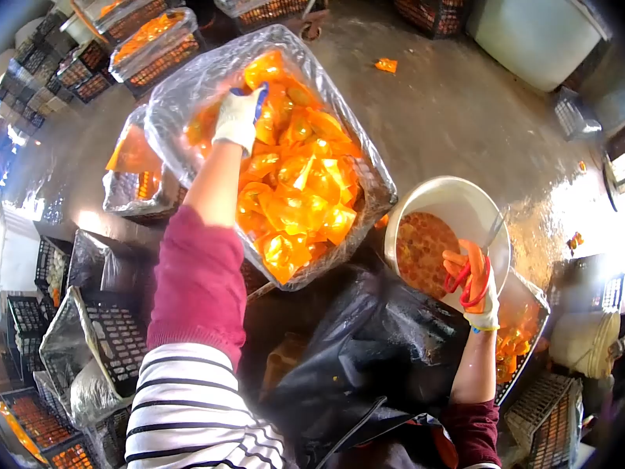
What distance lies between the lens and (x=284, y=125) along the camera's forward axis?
454mm

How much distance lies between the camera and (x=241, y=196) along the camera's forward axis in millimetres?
423

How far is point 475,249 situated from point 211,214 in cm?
41.9

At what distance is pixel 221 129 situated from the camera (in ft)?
1.005

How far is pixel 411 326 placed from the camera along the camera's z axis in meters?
0.332

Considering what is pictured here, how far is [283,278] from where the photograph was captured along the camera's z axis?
17.63 inches

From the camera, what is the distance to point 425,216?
674 millimetres

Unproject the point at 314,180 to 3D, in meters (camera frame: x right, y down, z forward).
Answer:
(0.004, -0.098, 0.435)

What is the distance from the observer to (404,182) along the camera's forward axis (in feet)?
2.902

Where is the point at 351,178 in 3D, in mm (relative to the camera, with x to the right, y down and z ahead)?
(86, -121, 510)

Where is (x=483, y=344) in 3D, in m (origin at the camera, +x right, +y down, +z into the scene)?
(0.278, 0.178, 0.286)

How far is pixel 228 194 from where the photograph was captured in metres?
0.298

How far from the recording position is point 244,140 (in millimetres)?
321
